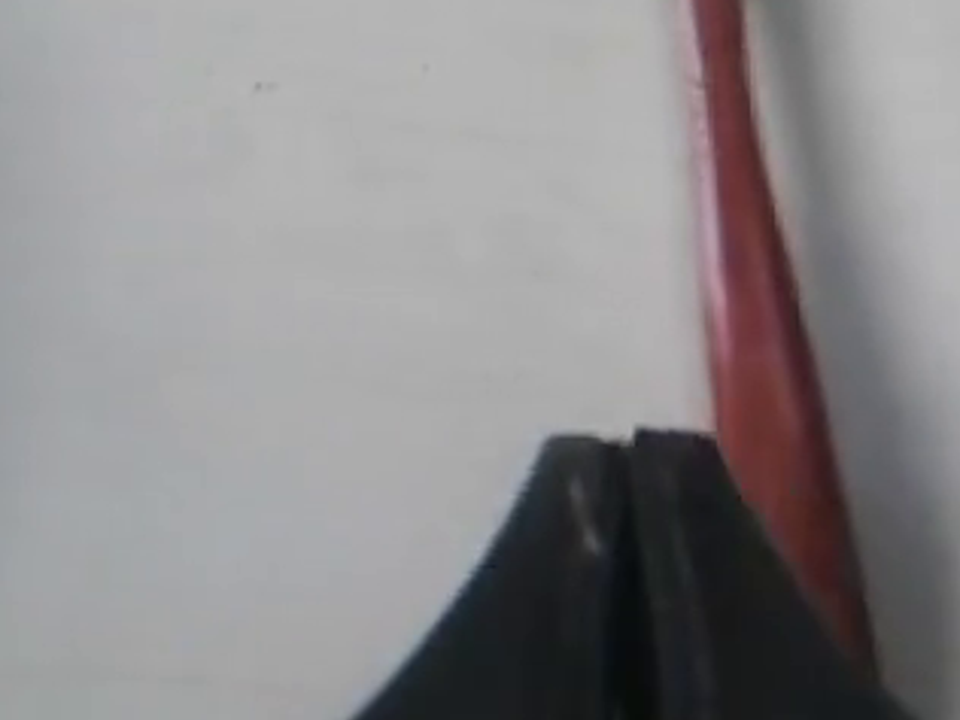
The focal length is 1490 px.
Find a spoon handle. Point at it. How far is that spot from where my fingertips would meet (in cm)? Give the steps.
Where the fingertips would meet: pixel (633, 539), depth ≈ 12.0 cm
Spoon handle: pixel (776, 438), depth ≈ 16.6 cm
Forward = object depth - fingertip depth = 16.6 - 12.0 = 4.6 cm
Right of the fingertips ≈ 1.6 cm
Down from the fingertips ≈ 0.1 cm
Straight-line distance = √(forward² + right² + down²) = √(4.6² + 1.6² + 0.1²) = 4.9 cm
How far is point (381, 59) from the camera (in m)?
0.180
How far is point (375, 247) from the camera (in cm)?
17.7
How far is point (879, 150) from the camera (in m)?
0.179
